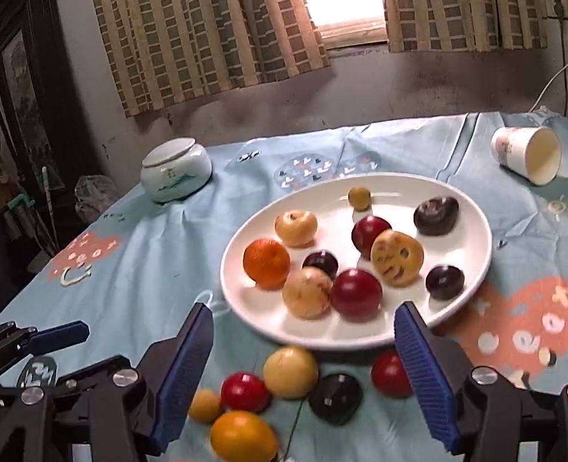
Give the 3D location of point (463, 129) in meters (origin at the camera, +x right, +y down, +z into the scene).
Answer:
(0.298, -0.169, 0.502)

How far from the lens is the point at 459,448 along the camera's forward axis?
56mm

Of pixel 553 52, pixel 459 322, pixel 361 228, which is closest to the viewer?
pixel 459 322

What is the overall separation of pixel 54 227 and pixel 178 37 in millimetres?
1193

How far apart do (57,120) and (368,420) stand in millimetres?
1734

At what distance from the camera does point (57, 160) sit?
1.40 meters

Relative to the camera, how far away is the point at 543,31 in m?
0.62

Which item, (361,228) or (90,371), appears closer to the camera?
(90,371)

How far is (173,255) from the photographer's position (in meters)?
0.44

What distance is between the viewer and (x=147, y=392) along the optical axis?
7.2 cm

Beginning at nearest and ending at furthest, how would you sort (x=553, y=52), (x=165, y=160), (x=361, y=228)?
(x=361, y=228), (x=165, y=160), (x=553, y=52)

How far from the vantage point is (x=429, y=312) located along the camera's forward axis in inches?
9.59

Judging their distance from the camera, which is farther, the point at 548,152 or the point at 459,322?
the point at 548,152

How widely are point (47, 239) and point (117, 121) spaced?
2.932ft

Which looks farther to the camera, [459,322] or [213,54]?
[213,54]

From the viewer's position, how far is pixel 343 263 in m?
0.33

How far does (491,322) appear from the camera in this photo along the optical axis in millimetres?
219

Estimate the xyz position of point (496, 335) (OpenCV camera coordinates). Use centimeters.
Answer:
(15.4, 7.8, 20.8)

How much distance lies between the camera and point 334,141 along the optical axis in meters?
0.58

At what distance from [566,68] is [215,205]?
1.07m

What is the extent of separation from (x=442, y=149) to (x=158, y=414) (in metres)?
0.53

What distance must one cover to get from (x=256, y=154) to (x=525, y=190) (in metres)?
0.46

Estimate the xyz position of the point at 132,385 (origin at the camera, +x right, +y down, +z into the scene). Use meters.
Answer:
(-0.037, 0.037, 0.071)
